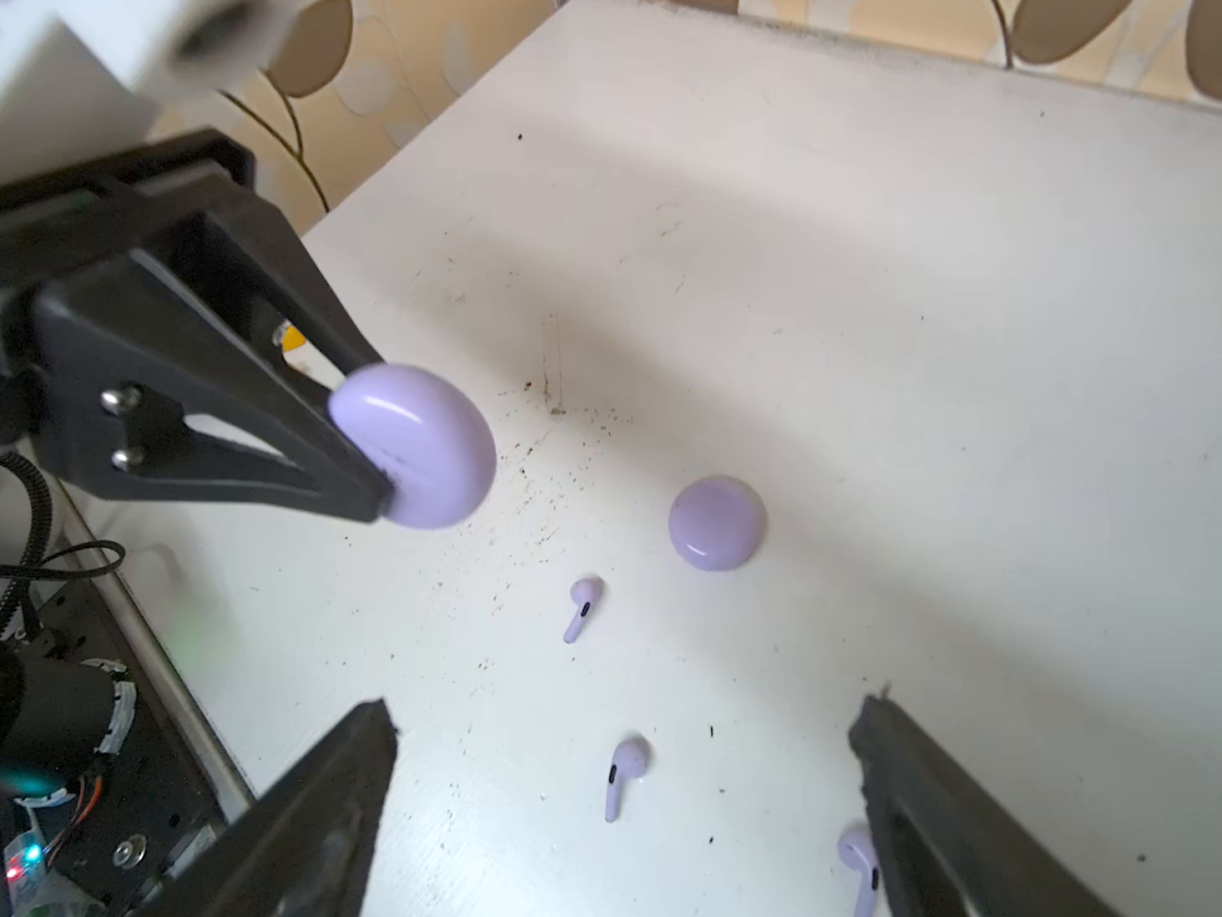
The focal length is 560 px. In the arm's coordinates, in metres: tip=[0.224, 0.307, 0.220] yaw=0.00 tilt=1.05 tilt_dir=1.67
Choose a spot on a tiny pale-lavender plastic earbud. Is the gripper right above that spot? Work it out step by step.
Tiny pale-lavender plastic earbud: pixel (588, 590)
Where the gripper would land: (696, 776)
Offset right in the image ≈ -0.053 m
Offset up in the image ≈ 0.085 m
Image right, in the arm's axes = (cos(yaw), sin(yaw)) = (cos(0.00), sin(0.00)) = (1.000, 0.000)
Image up, in the arm's axes = (-sin(yaw), cos(yaw)) = (0.000, 1.000)
Move = offset right × image right + offset up × image up = -0.053 × (1.000, 0.000) + 0.085 × (0.000, 1.000) = (-0.053, 0.085) m
New position = tip + move = (0.224, 0.307) + (-0.053, 0.085) = (0.171, 0.392) m
Distance to move = √((-0.053)² + 0.085²) = 0.100 m
Lined up (within 0.02 m)? 0.100 ≥ 0.02, so no
